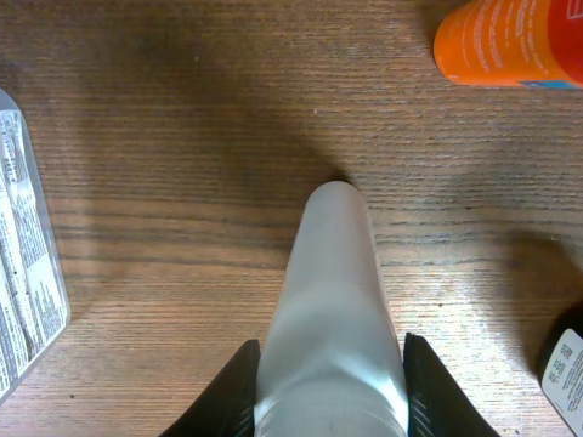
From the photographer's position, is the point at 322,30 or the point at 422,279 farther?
the point at 422,279

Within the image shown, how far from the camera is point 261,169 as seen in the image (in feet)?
0.519

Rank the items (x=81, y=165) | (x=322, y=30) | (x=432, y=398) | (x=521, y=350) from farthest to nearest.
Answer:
(x=521, y=350) > (x=81, y=165) > (x=322, y=30) > (x=432, y=398)

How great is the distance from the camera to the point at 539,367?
18.3 centimetres

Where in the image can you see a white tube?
[330,279]

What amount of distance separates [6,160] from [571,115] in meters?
0.210

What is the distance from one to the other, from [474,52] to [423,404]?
93mm

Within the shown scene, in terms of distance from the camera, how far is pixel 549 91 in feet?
0.471

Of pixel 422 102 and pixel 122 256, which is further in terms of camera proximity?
pixel 122 256

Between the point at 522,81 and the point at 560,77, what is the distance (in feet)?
0.055

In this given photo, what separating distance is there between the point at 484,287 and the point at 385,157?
76 mm

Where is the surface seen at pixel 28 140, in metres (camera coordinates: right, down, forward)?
(-0.101, -0.030, 0.156)

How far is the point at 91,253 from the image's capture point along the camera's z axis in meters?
0.174

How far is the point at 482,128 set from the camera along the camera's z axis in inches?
5.87

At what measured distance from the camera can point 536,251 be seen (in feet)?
0.544

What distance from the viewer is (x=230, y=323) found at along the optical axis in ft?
0.604

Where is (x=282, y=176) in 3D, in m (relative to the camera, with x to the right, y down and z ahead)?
(-0.003, -0.017, 0.159)

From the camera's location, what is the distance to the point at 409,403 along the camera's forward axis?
0.249 feet
